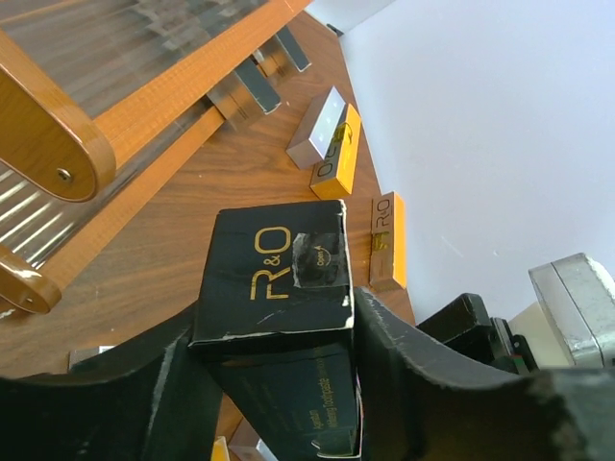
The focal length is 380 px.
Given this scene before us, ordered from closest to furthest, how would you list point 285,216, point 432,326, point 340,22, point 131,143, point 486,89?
point 285,216, point 131,143, point 432,326, point 486,89, point 340,22

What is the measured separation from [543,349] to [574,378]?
0.18 m

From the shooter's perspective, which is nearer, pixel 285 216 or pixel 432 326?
pixel 285 216

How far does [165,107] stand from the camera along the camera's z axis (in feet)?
0.57

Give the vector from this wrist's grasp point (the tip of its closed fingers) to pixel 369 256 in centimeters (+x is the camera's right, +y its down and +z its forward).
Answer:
(10.5, 1.6, 50.5)

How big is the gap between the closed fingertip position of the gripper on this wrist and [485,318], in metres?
0.12

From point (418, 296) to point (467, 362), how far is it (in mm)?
750

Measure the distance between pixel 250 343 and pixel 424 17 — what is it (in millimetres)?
858

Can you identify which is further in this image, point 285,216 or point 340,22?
point 340,22

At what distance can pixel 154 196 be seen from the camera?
340mm

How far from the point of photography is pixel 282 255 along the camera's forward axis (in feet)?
0.37

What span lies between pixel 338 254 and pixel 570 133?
2.289 ft

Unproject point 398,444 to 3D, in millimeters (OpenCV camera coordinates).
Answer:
(17, 43, 77)

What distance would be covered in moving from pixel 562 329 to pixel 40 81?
200 millimetres

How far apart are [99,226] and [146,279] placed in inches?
2.53

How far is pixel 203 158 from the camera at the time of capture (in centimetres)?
40.2

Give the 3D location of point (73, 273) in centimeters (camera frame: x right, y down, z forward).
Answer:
(-16.0, 2.6, 24.7)

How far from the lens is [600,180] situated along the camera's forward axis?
61.1 cm

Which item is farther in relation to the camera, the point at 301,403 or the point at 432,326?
the point at 432,326

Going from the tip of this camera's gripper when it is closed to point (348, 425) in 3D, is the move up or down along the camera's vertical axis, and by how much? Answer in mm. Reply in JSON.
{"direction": "down", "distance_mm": 51}

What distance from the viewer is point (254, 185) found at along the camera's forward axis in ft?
1.50

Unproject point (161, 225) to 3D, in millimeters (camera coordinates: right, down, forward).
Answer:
(-138, -8, 339)

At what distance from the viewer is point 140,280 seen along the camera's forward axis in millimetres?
309

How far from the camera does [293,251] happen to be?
0.11 m

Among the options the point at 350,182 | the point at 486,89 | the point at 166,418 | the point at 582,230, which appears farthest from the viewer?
the point at 486,89

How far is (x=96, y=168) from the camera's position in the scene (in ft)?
0.42

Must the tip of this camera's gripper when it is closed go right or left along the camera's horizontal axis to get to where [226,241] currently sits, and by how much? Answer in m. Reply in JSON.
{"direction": "left", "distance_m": 0.020}
